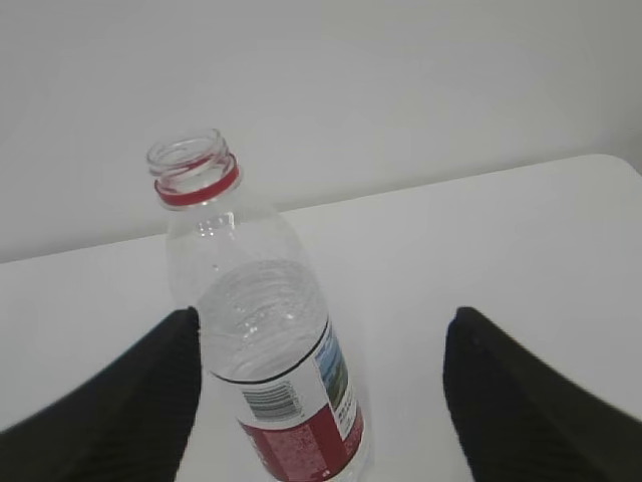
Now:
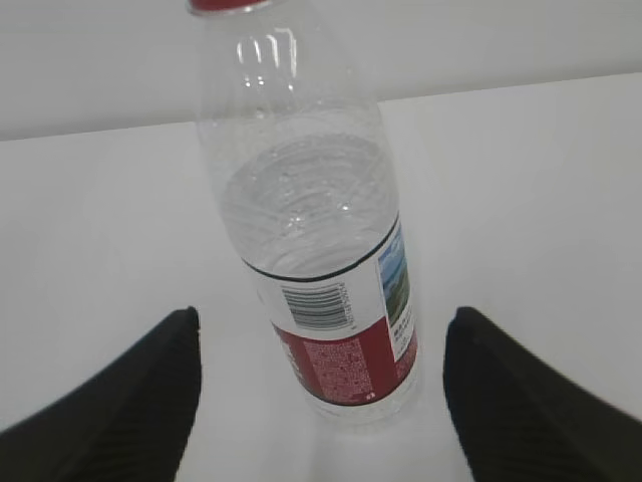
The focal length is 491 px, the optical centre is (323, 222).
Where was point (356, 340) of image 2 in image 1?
[307, 426]
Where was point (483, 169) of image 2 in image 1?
[410, 256]
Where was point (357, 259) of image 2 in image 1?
[299, 359]
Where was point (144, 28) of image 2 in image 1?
[104, 157]
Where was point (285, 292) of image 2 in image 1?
[244, 393]
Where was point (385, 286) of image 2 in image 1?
[324, 378]
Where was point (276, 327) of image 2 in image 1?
[240, 423]
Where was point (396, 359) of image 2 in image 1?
[344, 438]
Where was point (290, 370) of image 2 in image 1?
[256, 460]
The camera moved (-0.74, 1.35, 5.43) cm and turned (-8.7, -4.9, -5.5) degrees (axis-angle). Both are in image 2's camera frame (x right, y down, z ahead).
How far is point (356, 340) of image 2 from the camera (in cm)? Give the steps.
Same point in image 1: (307, 426)
Lens distortion: small
Without the rotation = (307, 426) rotated by (8.7, 4.9, 5.5) degrees = (334, 343)
Shift in x = 334 - 356 = -22 px
Pixels from centre = 334 - 323 = 11 px
Depth = (focal length × move right - pixels from centre × move ahead) / shift = (491 × (-0.74) - 11 × 5.43) / (-22) = (-363.34 - 59.73) / (-22) = -423.07 / (-22) = 19.2 cm
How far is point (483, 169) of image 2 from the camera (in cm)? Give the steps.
Same point in image 1: (410, 256)
Lens distortion: small
Without the rotation = (410, 256) rotated by (8.7, 4.9, 5.5) degrees = (454, 192)
Shift in x = 454 - 483 = -29 px
Pixels from centre = 454 - 323 = 131 px
Depth = (focal length × move right - pixels from centre × move ahead) / shift = (491 × (-0.74) - 131 × 5.43) / (-29) = (-363.34 - 711.33) / (-29) = -1074.67 / (-29) = 37.1 cm
